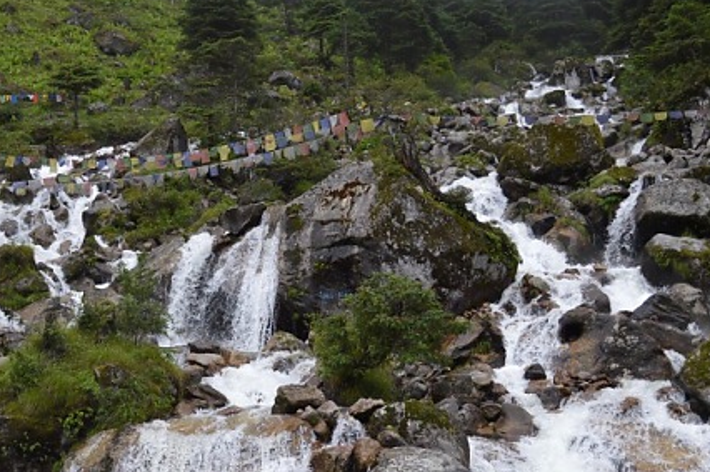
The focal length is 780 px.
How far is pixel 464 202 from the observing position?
28.2 metres

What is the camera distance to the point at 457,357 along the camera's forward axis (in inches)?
827

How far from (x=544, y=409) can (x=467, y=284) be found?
6477 mm

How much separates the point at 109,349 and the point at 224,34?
101ft

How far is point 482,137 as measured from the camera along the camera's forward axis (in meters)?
38.1

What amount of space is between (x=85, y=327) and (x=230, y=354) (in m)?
4.49

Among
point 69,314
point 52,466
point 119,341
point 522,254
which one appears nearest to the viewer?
point 52,466

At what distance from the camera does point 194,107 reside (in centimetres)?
4118

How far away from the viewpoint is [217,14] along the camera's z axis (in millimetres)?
44881

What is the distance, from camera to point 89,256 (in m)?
27.9

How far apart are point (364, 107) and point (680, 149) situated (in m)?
16.1

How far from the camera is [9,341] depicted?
20.9 m

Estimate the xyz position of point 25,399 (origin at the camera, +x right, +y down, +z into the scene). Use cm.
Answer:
(-693, 342, 1550)

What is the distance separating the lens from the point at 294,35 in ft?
196

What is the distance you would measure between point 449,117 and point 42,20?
109 feet

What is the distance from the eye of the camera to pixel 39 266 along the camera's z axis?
2703 centimetres

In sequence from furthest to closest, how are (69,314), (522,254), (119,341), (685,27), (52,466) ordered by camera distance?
(685,27) > (522,254) > (69,314) > (119,341) > (52,466)

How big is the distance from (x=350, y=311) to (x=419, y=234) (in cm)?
620

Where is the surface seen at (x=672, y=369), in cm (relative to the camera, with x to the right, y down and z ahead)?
(719, 309, 1857)

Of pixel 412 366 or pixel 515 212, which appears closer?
pixel 412 366

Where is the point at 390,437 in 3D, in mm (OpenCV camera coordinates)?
(670, 3831, 14674)

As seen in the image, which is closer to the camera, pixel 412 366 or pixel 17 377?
pixel 17 377

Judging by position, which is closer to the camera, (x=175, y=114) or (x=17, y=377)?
(x=17, y=377)
